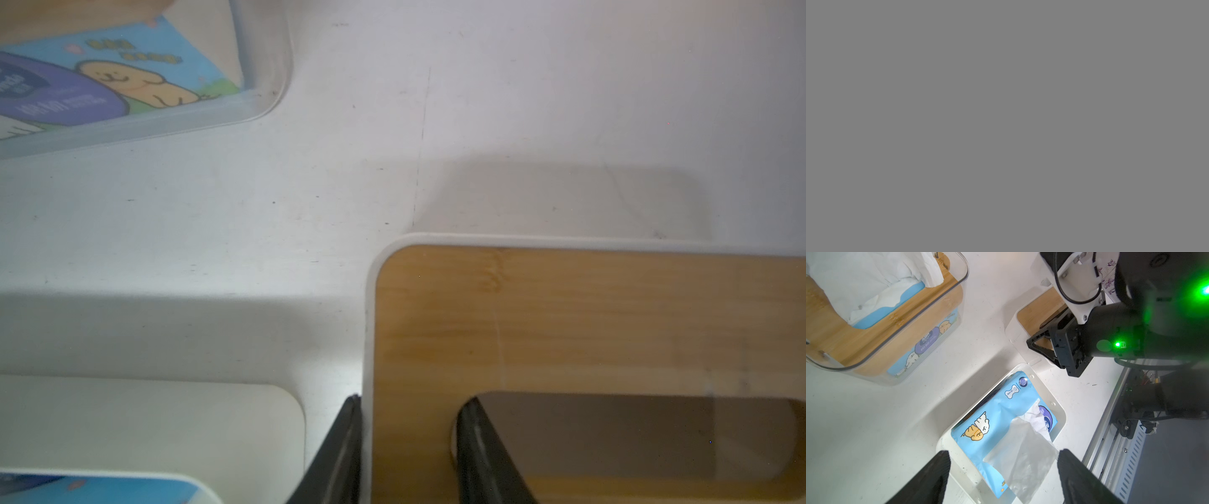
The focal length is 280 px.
What is the bamboo lid at (x=589, y=322)'s position relative to the fingertips, in the tool frame? 5.2 centimeters right, 3.5 centimeters up, 0.1 centimeters forward
